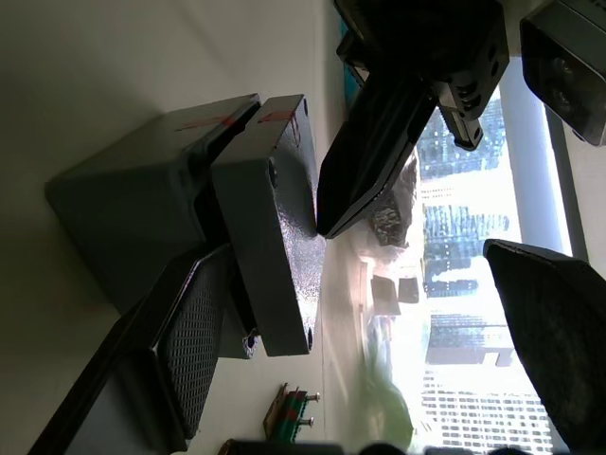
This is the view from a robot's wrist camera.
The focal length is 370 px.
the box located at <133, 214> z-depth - 4 inches
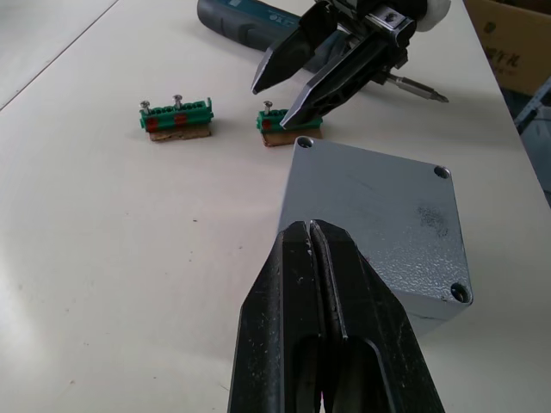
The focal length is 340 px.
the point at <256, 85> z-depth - 10 inches
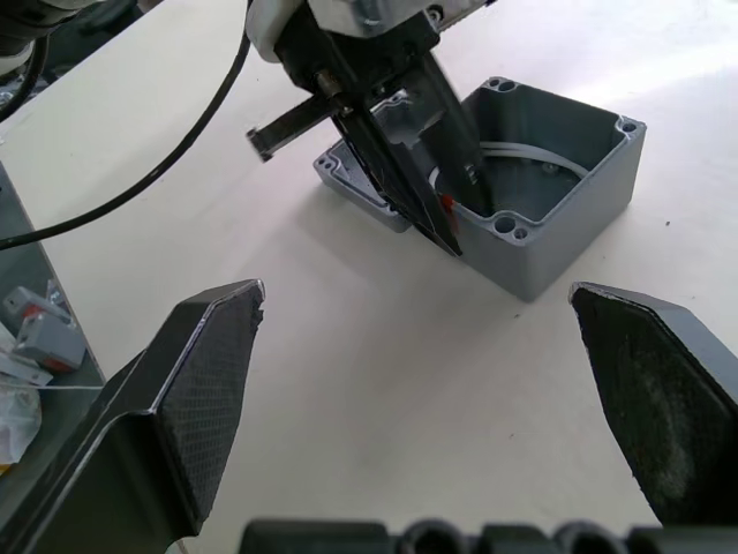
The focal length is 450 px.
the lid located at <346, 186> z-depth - 10 inches
